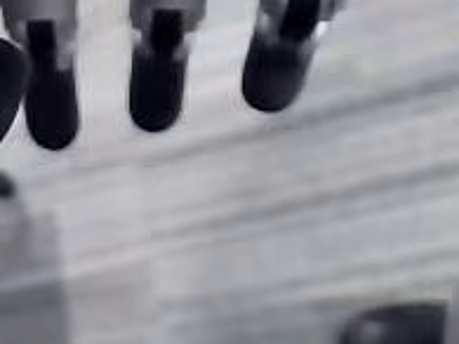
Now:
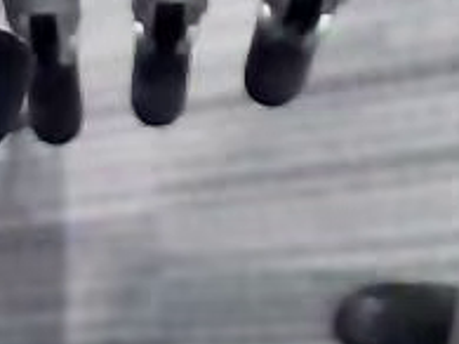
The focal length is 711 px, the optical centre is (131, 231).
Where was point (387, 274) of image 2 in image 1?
[385, 297]
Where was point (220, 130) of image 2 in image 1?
[205, 175]
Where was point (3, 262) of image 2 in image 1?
[9, 324]
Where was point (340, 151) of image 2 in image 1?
[324, 182]
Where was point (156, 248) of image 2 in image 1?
[156, 295]
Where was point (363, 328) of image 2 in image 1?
out of view
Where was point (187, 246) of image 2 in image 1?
[186, 289]
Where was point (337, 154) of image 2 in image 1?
[322, 185]
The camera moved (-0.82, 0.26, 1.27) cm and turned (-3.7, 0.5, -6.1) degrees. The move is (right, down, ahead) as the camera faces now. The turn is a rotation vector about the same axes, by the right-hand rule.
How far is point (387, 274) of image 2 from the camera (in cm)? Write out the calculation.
Same point in image 1: (385, 297)
Lens distortion: small
Corrected for the turn = (385, 297) rotated by (3.7, -0.5, 6.1) degrees = (371, 277)
Parallax in x = 371 - 387 = -16 px
Pixels from centre = 371 - 131 = 240 px
Depth = (focal length × move right - pixels from centre × move ahead) / parallax = (711 × (-0.82) - 240 × 1.27) / (-16) = (-583.02 - 304.8) / (-16) = -887.82 / (-16) = 55.5 cm
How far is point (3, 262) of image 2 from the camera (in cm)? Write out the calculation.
Same point in image 1: (9, 324)
Lens distortion: small
Corrected for the turn = (9, 324) rotated by (3.7, -0.5, 6.1) degrees = (-3, 264)
Parallax in x = -3 - 3 = -6 px, too small to triangulate
Depth ≈ 65.1 cm
